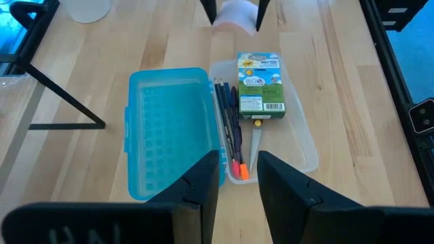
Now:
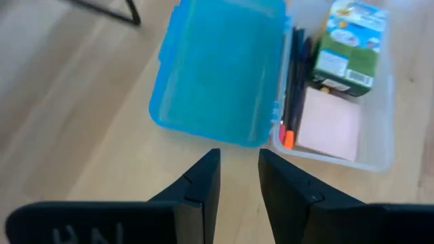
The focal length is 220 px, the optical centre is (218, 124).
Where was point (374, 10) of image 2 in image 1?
[269, 54]
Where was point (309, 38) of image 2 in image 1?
[234, 87]
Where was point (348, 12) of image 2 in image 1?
[250, 62]
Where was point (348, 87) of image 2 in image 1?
[270, 115]
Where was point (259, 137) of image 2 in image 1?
[220, 178]
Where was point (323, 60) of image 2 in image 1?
[244, 103]
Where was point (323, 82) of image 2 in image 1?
[252, 117]
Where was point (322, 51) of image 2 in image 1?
[241, 97]
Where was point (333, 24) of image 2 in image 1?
[243, 74]
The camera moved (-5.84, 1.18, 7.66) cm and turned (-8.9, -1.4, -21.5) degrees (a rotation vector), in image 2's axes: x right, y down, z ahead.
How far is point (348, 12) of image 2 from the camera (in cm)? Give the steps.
In image 1: (250, 62)
Lens distortion: small
Without the rotation = (250, 62) rotated by (8.9, 1.4, 21.5) degrees = (286, 42)
Disparity in x = 286 - 348 = -62 px
Pixels from centre = 286 - 218 = 68 px
Depth = (focal length × move right - pixels from centre × move ahead) / disparity = (220 × (-5.84) - 68 × 7.66) / (-62) = (-1284.8 - 520.88) / (-62) = -1805.68 / (-62) = 29.1 cm
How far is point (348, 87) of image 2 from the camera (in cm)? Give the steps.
In image 1: (270, 115)
Lens distortion: small
Without the rotation = (270, 115) rotated by (8.9, 1.4, 21.5) degrees = (282, 102)
Disparity in x = 282 - 348 = -66 px
Pixels from centre = 282 - 218 = 64 px
Depth = (focal length × move right - pixels from centre × move ahead) / disparity = (220 × (-5.84) - 64 × 7.66) / (-66) = (-1284.8 - 490.24) / (-66) = -1775.04 / (-66) = 26.9 cm
